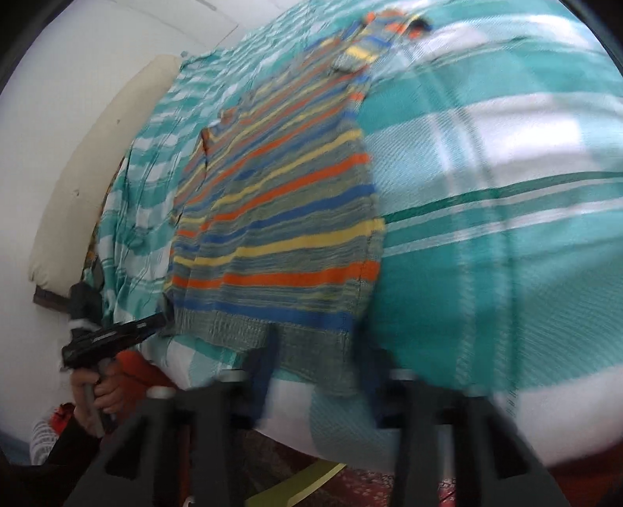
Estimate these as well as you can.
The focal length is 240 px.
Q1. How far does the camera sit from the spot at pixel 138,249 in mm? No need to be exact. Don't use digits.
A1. Six hundred fifteen millimetres.

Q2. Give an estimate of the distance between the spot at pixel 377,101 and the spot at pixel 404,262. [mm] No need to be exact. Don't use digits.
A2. One hundred forty-six millimetres.

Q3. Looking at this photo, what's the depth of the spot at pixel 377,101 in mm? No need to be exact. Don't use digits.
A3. One hundred seventy-two millimetres.

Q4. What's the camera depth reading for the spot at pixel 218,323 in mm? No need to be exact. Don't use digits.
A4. One hundred ninety-eight millimetres.

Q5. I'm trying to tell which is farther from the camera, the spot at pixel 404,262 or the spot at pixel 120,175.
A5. The spot at pixel 120,175.

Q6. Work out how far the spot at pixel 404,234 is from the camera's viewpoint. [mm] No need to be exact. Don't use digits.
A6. One hundred eighteen millimetres.

